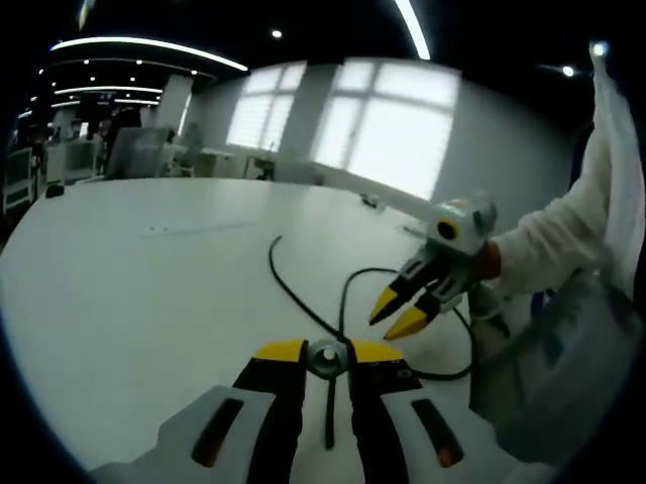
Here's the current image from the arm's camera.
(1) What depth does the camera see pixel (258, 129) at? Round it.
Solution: 3.3 meters
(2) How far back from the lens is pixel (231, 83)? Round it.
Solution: 3.5 meters
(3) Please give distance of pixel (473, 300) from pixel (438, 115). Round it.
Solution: 2.1 meters
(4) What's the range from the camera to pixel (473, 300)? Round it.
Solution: 1.1 meters
